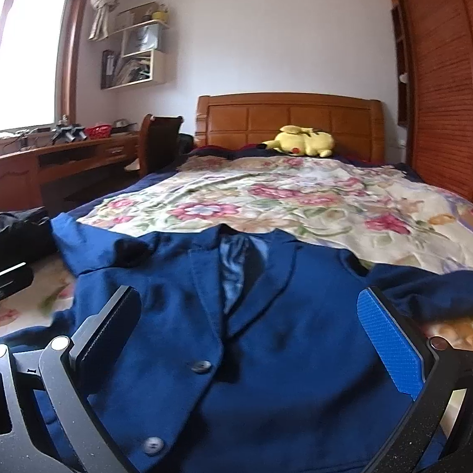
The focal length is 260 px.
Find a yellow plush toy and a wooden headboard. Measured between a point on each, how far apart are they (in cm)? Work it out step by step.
Yellow plush toy: pixel (296, 141), depth ≈ 159.0 cm
Wooden headboard: pixel (235, 121), depth ≈ 183.4 cm
Offset in the image plane ≈ 46.3 cm
Depth offset = 183.4 - 159.0 = 24.4 cm
Total distance = sqrt(offset in the image plane^2 + depth offset^2) = sqrt(46.3^2 + 24.4^2) = 52.3 cm
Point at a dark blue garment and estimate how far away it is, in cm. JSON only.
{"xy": [298, 390], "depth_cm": 18.5}
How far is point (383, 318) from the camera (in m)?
0.09
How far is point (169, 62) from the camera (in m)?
1.85
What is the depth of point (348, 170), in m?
1.39
